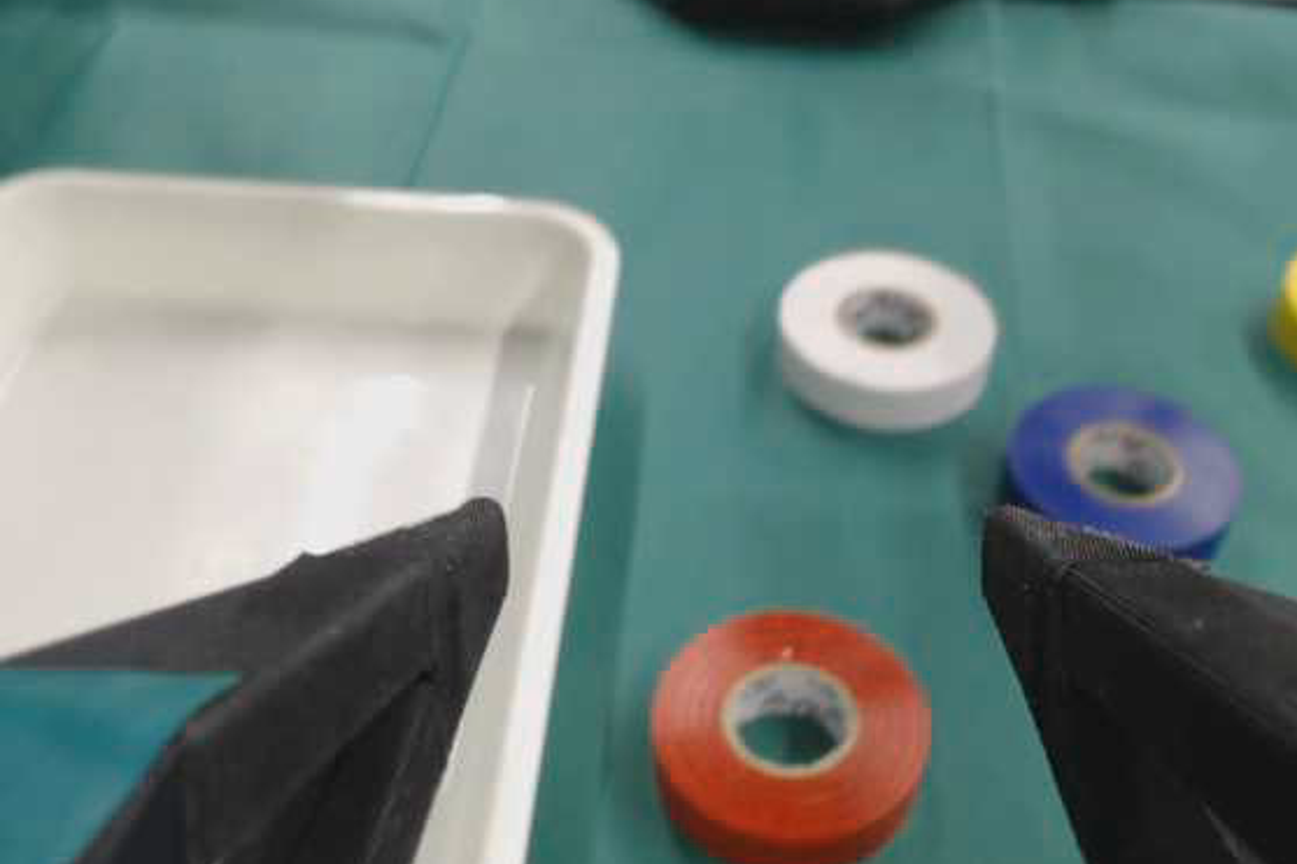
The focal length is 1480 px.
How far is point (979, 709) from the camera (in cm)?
42.5
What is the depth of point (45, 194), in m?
0.514
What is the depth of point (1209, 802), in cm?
11.4
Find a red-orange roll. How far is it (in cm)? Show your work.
Pixel: (788, 820)
Edge pixels: (653, 742), (927, 742)
Size in the image = 927 - 653 = 274 px
Physical size ≈ 7.3 cm
Depth = focal length * physical size / size in the image = 1480 * 7.3 / 274 = 39.4 cm
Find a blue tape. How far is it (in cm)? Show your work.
Pixel: (1181, 518)
Edge pixels: (1015, 432), (1239, 496)
Size in the image = sqrt((1239 - 1015)^2 + (496 - 432)^2) = 233 px
Physical size ≈ 7.2 cm
Depth = focal length * physical size / size in the image = 1480 * 7.2 / 233 = 45.7 cm
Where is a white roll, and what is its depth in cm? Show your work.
Pixel: (888, 331)
Edge pixels: (781, 341), (995, 341)
Size in the image = 995 - 781 = 214 px
Physical size ≈ 7.5 cm
Depth = focal length * physical size / size in the image = 1480 * 7.5 / 214 = 51.9 cm
